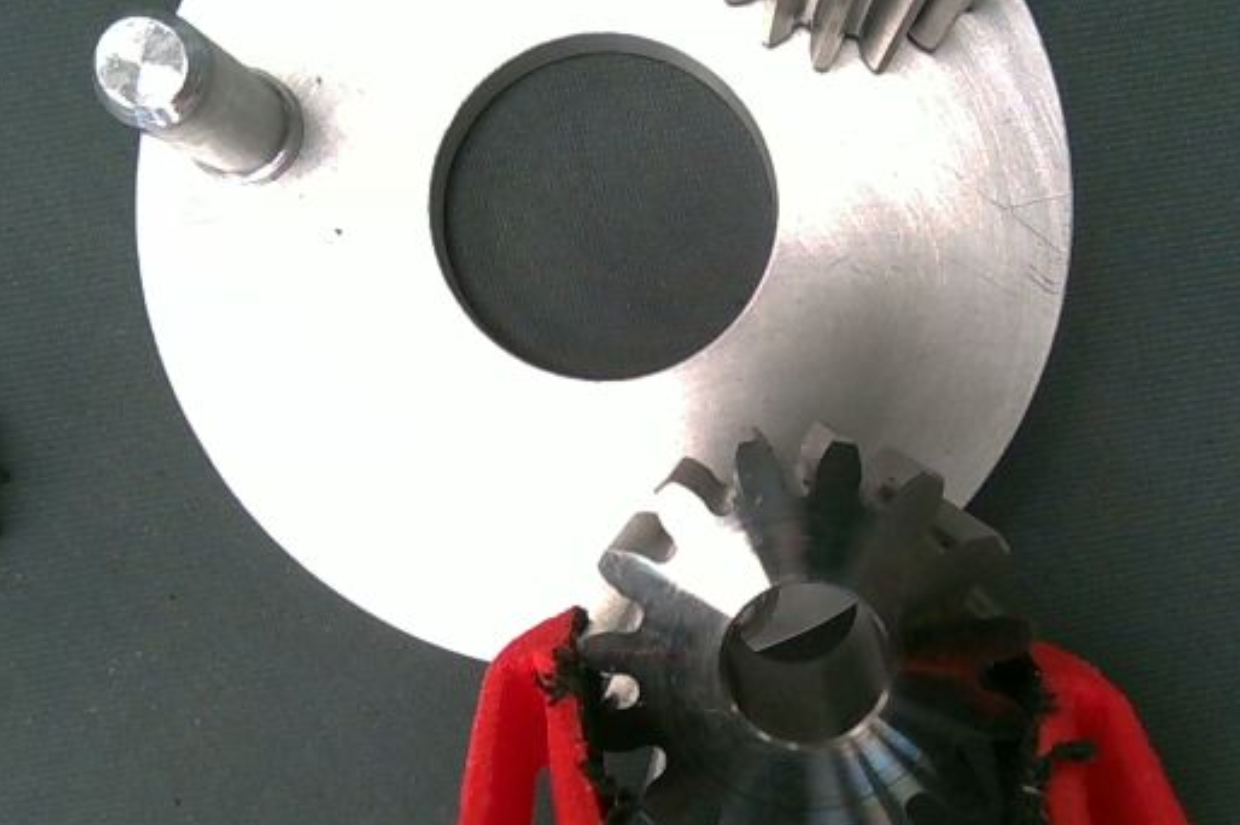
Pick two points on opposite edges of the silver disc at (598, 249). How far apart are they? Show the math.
True span ~ 13.6 cm
Opposite edges: (141, 249), (1067, 249)
Span in pixels = 1067 - 141 = 926 px
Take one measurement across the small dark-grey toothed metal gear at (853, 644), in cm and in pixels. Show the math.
True span ~ 3.8 cm
Opposite edges: (607, 703), (1001, 610)
Span in pixels = sqrt((1001 - 607)**2 + (703 - 610)**2) = 405 px
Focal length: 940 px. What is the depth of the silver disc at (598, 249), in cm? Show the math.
Depth = focal length * true span / span in pixels = 940 * 13.6 / 926 = 13.8 cm
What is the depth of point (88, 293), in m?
0.141
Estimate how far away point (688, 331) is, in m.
0.142
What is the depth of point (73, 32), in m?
0.141
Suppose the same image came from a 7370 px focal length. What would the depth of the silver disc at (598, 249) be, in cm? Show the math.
Depth = focal length * true span / span in pixels = 7370 * 13.6 / 926 = 108.2 cm
